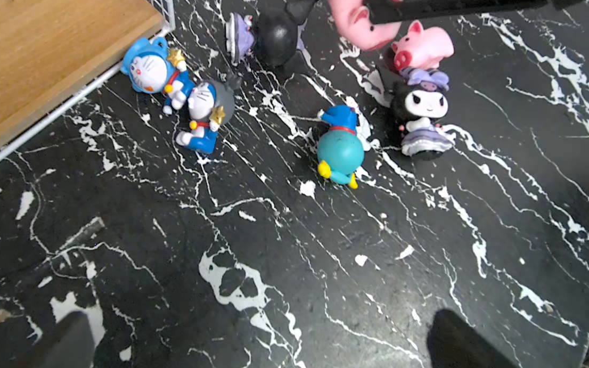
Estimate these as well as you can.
**Has point (279, 54) got more than 30 cm of space between it and the camera?**
No

**Range to point (461, 51) in centimeters? Tell me briefly.**
From where the picture was taken, point (461, 51) is about 30.4 cm away.

**Is the camera more than 20 cm away from point (247, 109)?**
Yes

**Quick check: how far is point (220, 236) from point (279, 54) in centimeters? Tell me briefly.**
The segment joining point (220, 236) and point (279, 54) has a length of 12.1 cm.

**How far away from the viewer does point (220, 236) sit in centimeters? Tell me briefly.**
Looking through the camera, point (220, 236) is about 21.6 cm away.

